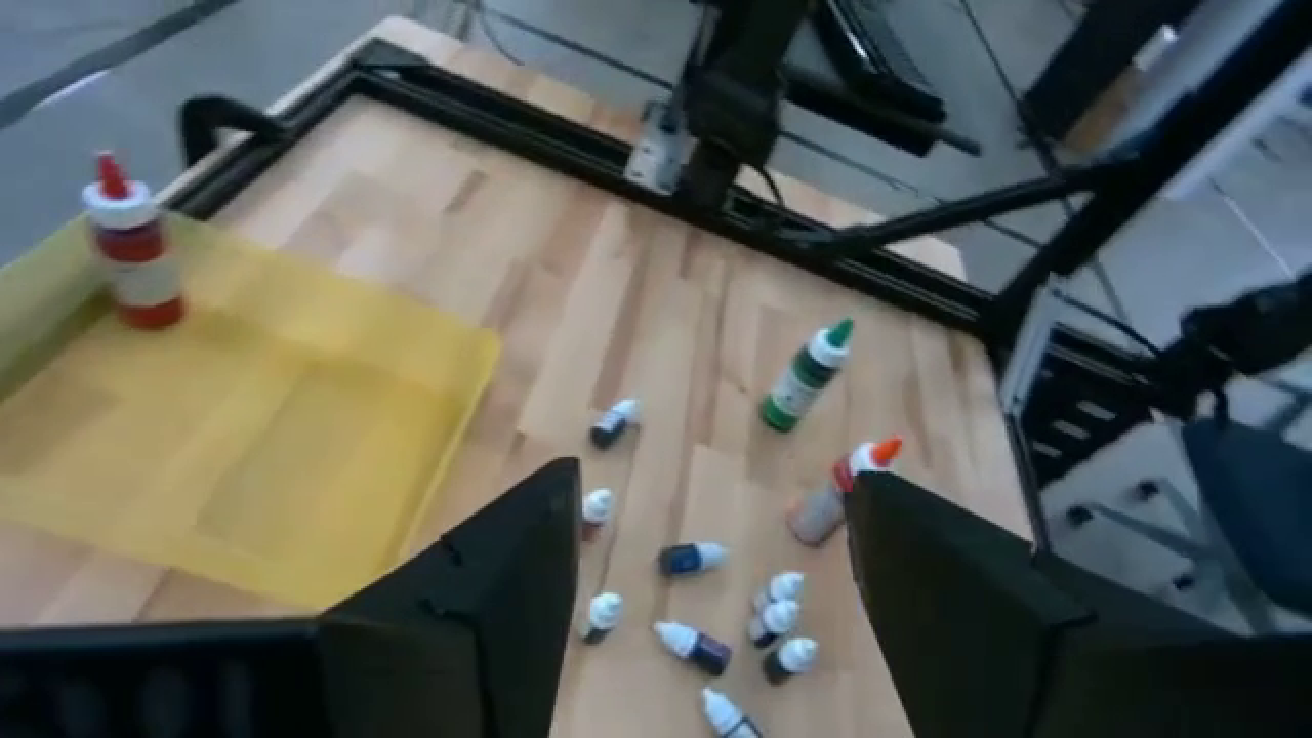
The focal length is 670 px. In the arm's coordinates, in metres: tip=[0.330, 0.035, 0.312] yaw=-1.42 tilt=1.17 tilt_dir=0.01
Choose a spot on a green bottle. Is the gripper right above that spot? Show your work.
Green bottle: at (804, 380)
Where the gripper would land: below the picture
Gap right in the picture ~ 0.180 m
Gap up in the picture ~ 0.301 m
Picture right, in the arm's axes = (cos(yaw), sin(yaw)) = (cos(-1.42), sin(-1.42)) = (0.150, -0.989)
Picture up, in the arm's axes = (-sin(yaw), cos(yaw)) = (0.989, 0.150)
Move = gap right * picture right + gap up * picture up = 0.180 * (0.150, -0.989) + 0.301 * (0.989, 0.150) = (0.325, -0.133) m
Goal = tip + move = (0.330, 0.035) + (0.325, -0.133) = (0.655, -0.098) m
Distance to move = sqrt(0.325**2 + (-0.133)**2) = 0.351 m
Lined up (within 0.02 m)? 0.351 >= 0.02, so no
